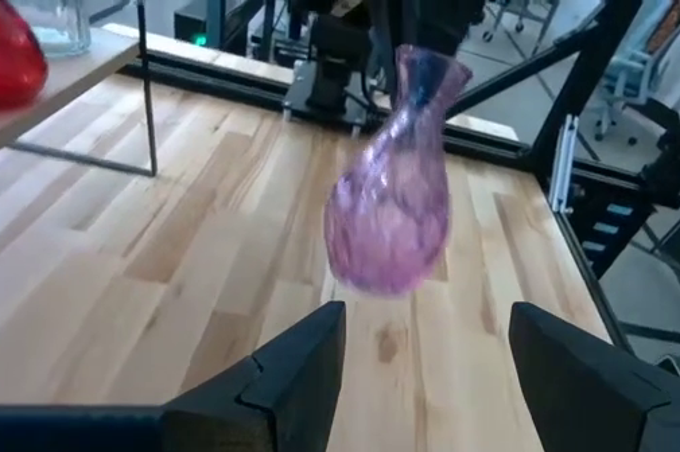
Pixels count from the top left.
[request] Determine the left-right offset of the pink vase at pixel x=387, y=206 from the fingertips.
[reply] Left by 0.014 m.
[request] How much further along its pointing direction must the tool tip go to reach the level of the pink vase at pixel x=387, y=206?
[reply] 0.094 m.
